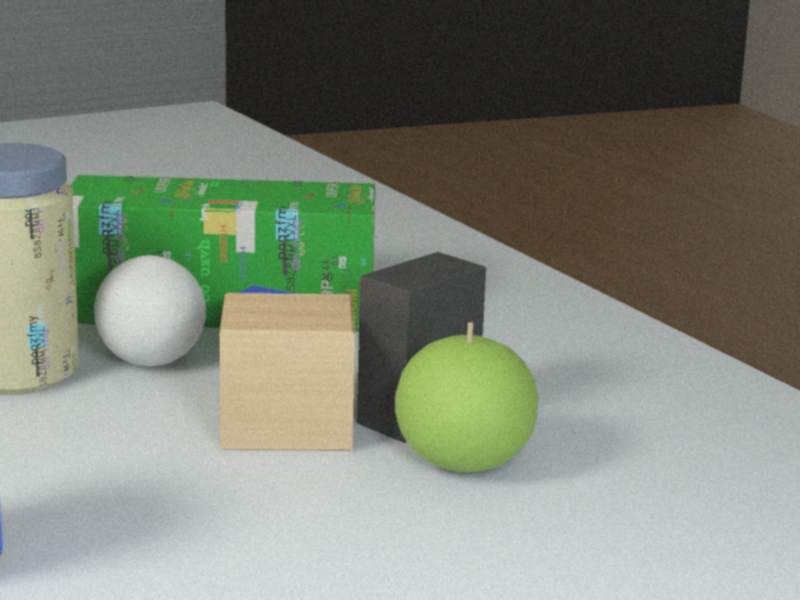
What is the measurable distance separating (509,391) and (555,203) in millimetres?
2845

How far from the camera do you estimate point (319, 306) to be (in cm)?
92.4

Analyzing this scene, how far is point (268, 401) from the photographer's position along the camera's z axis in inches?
35.42

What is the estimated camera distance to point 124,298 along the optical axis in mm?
982

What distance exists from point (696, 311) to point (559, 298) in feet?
6.452

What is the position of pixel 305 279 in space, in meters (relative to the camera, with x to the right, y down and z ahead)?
(-0.058, -0.013, 1.067)

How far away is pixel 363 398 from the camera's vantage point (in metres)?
0.937

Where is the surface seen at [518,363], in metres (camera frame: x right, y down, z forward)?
(0.060, 0.032, 0.877)

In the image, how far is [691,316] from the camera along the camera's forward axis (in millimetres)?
3045

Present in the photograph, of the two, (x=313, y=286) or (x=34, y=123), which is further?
(x=34, y=123)

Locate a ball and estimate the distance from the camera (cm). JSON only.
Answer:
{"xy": [150, 311], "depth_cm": 97.9}

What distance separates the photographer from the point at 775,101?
14.661 feet

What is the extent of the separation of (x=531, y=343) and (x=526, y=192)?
2.706 meters

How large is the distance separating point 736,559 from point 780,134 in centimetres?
362.8

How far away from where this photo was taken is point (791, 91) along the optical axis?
4.399 m

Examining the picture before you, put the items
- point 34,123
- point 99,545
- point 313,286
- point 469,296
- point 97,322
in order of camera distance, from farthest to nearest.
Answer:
1. point 34,123
2. point 313,286
3. point 97,322
4. point 469,296
5. point 99,545

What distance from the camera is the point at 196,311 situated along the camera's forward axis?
39.24 inches

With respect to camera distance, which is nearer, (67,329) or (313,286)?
(67,329)
